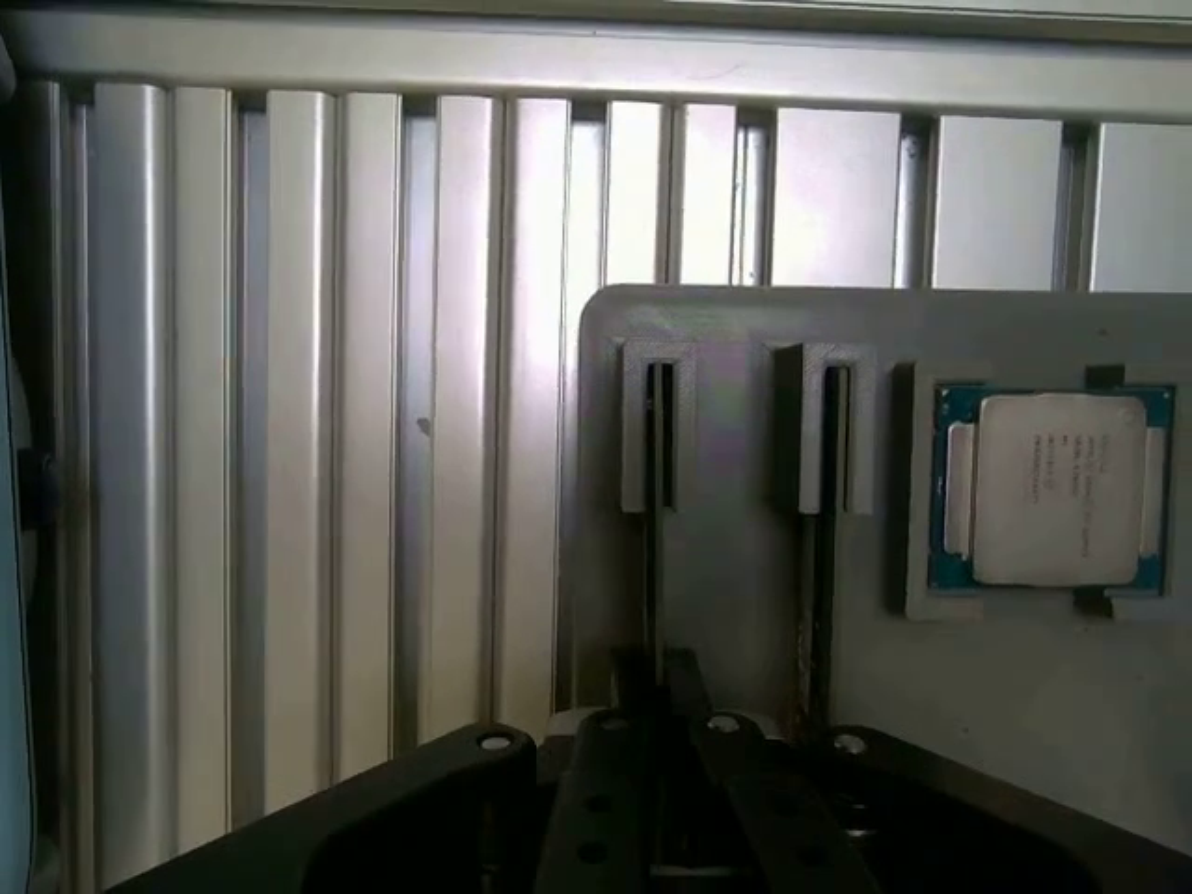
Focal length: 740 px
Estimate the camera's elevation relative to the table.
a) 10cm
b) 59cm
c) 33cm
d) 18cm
d
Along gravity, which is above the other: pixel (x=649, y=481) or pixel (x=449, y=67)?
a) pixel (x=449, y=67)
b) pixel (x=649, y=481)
b
